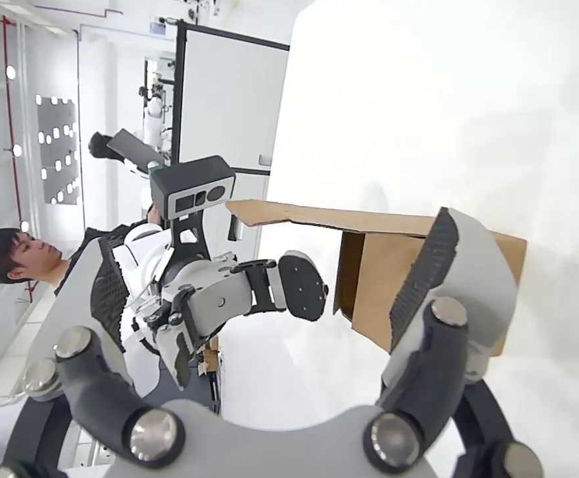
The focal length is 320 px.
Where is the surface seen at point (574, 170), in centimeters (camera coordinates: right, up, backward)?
(16.1, 3.8, -17.2)

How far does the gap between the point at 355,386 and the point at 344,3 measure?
501 mm

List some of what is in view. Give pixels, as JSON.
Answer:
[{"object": "carton", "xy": [374, 280]}]

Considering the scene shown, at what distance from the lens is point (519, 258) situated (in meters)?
0.20

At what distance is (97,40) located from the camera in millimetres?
5114

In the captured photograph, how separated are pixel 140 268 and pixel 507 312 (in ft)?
1.11

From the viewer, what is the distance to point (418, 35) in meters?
0.29

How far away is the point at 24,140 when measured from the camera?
537.8 centimetres

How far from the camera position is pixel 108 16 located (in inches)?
197.25

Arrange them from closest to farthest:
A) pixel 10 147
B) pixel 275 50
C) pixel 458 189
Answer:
pixel 458 189 → pixel 275 50 → pixel 10 147

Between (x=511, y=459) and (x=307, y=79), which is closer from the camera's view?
(x=511, y=459)

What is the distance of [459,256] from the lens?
84 millimetres

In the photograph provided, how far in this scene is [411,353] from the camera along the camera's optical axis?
0.07 metres

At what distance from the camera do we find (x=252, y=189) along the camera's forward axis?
0.97 meters

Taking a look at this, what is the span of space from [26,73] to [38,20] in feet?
3.10

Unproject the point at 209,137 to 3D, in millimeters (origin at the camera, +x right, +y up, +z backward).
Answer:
(-234, 283, -863)

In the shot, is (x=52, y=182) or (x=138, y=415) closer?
(x=138, y=415)

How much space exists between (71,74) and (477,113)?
703.0cm
